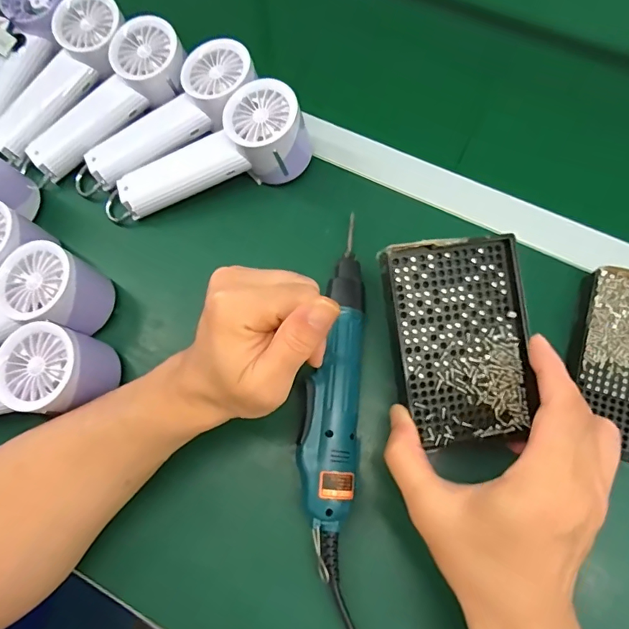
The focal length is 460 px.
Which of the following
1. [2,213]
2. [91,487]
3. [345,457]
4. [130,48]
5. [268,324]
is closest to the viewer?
[268,324]

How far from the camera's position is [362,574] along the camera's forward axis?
13.38 inches

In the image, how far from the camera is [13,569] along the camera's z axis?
0.283 metres

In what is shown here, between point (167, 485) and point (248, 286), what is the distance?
0.592ft

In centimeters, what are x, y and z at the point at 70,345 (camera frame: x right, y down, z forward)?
(-17.3, 2.2, 32.7)

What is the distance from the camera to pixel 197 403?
0.291 m

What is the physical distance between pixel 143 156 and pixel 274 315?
0.841 feet

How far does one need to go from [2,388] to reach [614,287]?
1.511 feet

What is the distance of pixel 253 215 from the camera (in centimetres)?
45.8

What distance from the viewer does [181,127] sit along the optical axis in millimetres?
422

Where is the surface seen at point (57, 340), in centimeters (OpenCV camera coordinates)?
(-18.3, 1.9, 33.0)

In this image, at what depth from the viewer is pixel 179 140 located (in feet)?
1.382

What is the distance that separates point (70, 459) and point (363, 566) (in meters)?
0.217

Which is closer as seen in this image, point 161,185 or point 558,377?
point 558,377

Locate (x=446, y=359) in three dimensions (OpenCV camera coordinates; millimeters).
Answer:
(89, 30, 311)

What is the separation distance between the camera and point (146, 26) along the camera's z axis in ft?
1.368

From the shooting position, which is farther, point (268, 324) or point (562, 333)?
point (562, 333)

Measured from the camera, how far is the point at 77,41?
427 millimetres

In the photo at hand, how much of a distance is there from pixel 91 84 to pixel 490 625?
52.9cm

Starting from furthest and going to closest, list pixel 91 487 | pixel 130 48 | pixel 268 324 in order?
pixel 130 48 > pixel 91 487 > pixel 268 324

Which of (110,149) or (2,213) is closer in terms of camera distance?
(2,213)

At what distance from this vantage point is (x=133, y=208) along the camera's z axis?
0.410 metres

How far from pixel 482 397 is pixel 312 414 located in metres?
0.118
